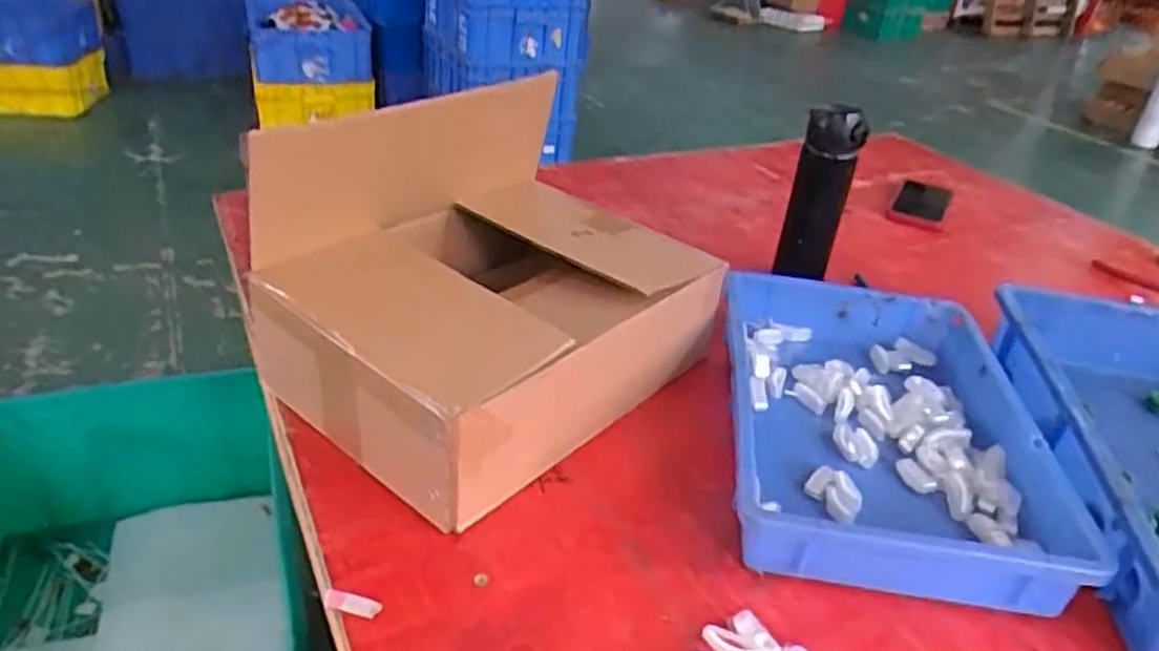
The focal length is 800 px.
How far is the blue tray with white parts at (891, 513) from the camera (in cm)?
68.9
